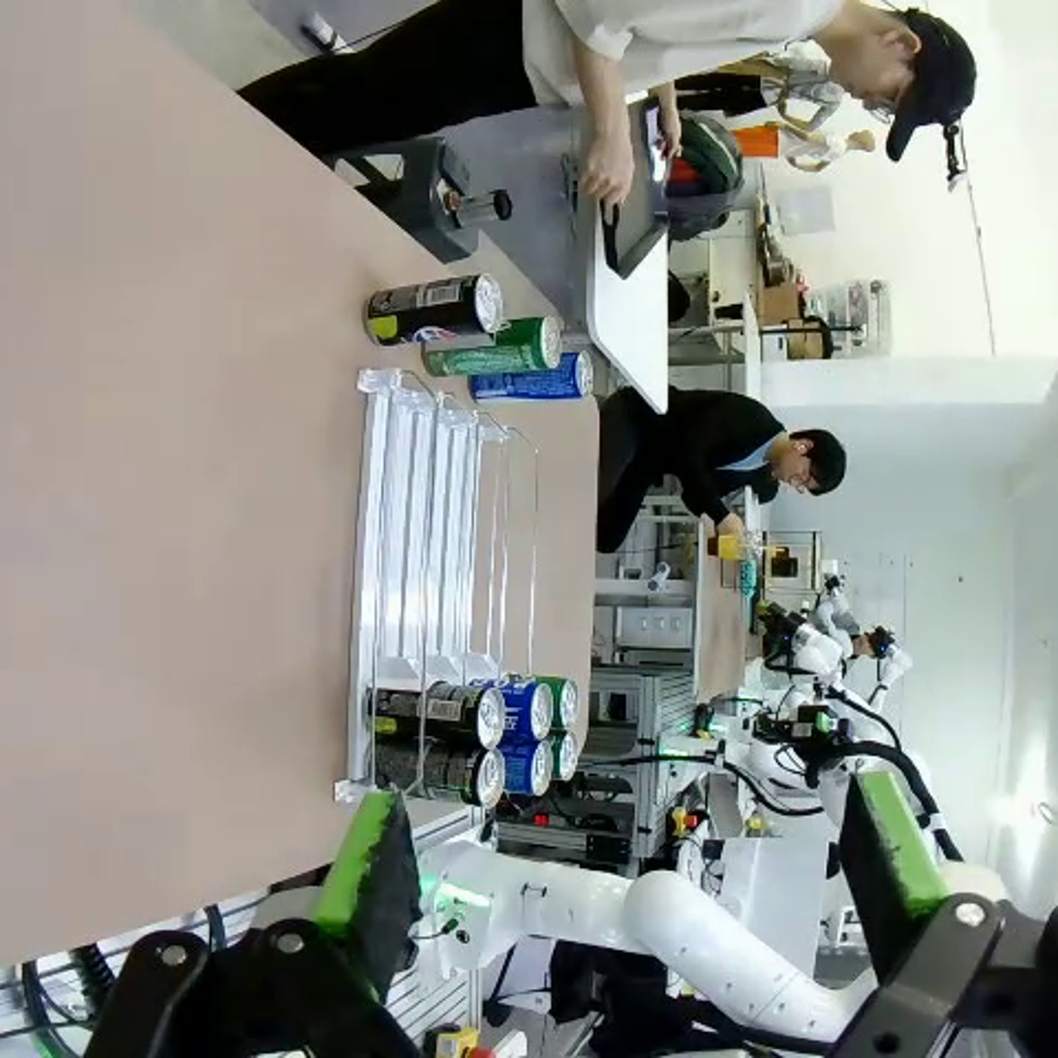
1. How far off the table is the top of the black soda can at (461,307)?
11.5cm
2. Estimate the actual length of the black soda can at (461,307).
11.7cm
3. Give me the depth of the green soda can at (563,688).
76.2cm
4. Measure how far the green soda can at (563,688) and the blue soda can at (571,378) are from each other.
32.2cm
